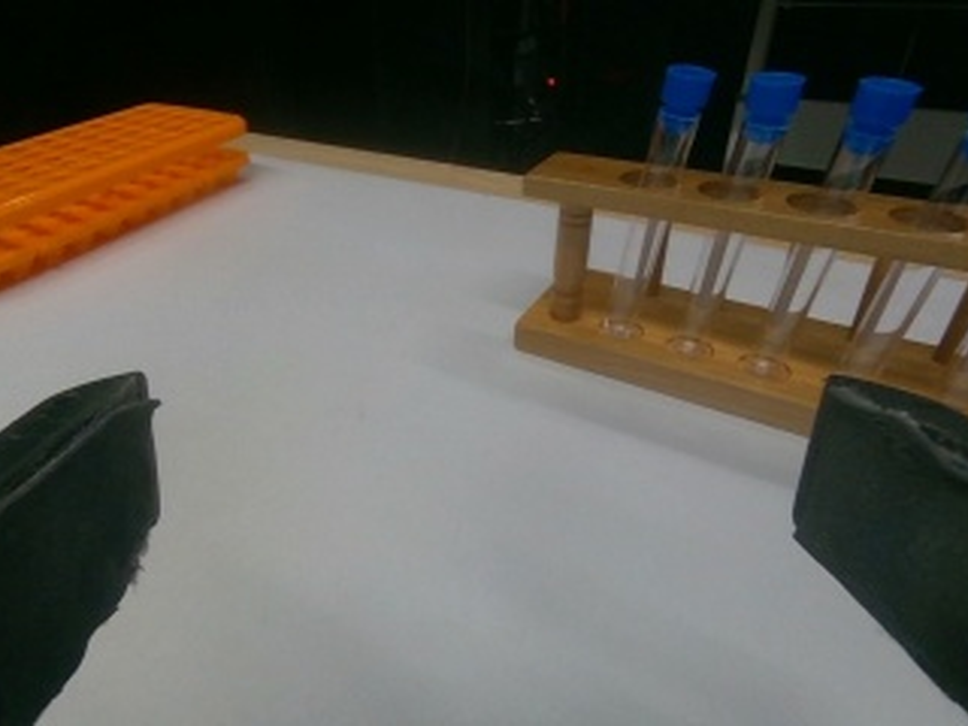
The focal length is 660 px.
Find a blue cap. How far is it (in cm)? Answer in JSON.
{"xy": [887, 98], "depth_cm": 19.4}
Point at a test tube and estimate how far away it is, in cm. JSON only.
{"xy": [688, 86], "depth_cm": 22.5}
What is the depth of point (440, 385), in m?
0.29
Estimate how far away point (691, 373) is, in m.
0.27
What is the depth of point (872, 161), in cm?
20.7
